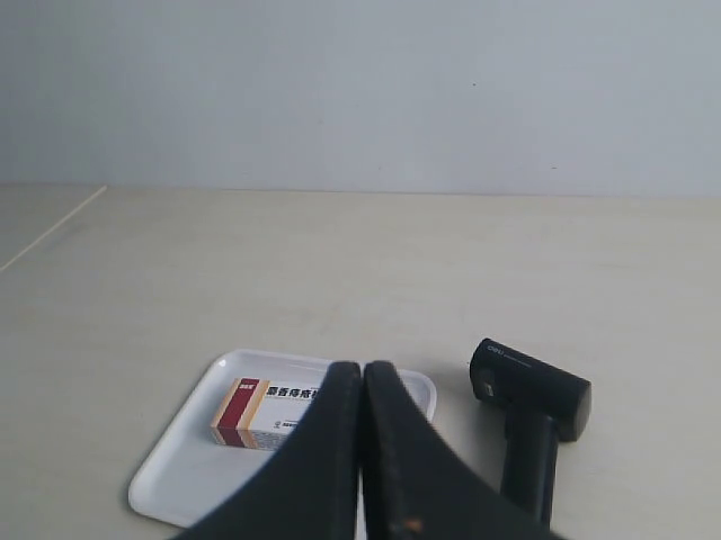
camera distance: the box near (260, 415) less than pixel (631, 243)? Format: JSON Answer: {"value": true}
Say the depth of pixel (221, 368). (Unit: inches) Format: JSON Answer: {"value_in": 24.5}
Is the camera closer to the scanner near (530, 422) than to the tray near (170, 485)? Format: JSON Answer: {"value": true}
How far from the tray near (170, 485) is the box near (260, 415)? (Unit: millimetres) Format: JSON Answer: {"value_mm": 106}
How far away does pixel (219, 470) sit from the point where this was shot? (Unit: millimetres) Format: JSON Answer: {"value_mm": 522}
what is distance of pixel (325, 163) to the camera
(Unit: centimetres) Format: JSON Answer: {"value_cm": 85.8}
